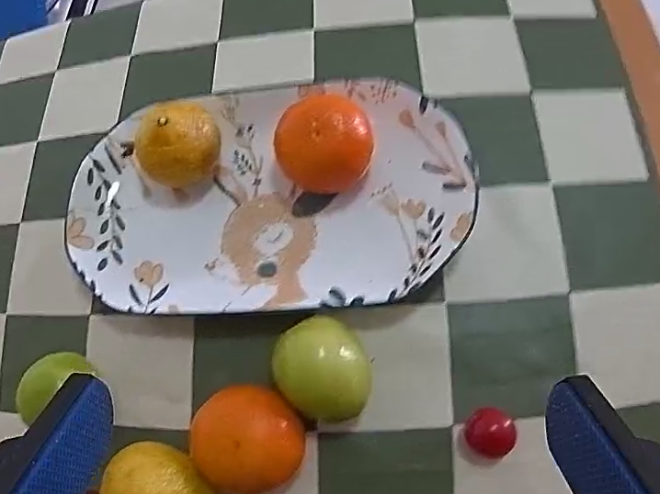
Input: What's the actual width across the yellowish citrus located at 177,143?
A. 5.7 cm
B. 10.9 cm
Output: A
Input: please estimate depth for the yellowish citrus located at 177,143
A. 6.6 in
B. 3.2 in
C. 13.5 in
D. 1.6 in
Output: C
